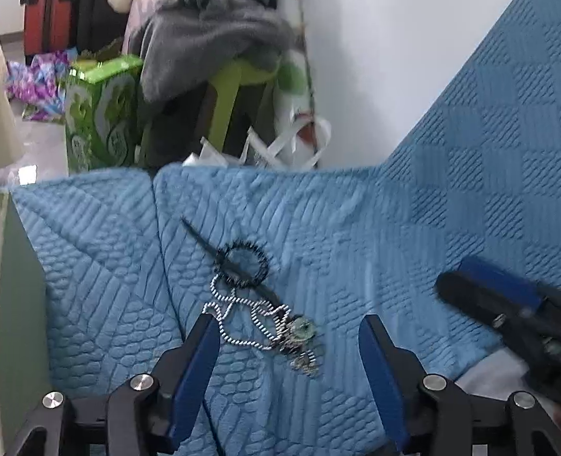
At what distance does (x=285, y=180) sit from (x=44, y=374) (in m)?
0.36

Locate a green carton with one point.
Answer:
(103, 118)

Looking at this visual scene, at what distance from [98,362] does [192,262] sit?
5.09 inches

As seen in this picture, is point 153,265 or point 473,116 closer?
point 153,265

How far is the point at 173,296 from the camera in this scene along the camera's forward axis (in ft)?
0.88

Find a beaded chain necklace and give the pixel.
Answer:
(245, 320)

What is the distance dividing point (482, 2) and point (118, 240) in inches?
25.42

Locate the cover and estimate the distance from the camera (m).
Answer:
(478, 211), 0.383 m

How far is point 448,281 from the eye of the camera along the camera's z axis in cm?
14.1

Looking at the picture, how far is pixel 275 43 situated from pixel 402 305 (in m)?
0.54

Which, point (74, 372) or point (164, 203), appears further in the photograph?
point (164, 203)

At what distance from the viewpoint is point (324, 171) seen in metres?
0.48

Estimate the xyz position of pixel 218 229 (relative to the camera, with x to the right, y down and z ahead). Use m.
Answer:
(-0.065, 0.001, 0.331)

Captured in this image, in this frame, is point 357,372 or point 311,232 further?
point 311,232

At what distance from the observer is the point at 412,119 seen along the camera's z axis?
552mm

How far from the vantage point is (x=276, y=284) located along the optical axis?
0.31 meters

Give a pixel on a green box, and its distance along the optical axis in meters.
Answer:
(20, 304), 0.149 meters

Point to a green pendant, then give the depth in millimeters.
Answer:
[303,330], 280 millimeters

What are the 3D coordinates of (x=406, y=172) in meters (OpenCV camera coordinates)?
(0.197, -0.088, 0.473)

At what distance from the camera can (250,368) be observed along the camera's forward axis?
248 mm

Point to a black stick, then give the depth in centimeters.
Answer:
(214, 252), 30.4 centimeters

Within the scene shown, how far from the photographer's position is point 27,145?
2.655 feet

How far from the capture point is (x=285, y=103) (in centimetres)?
78.5
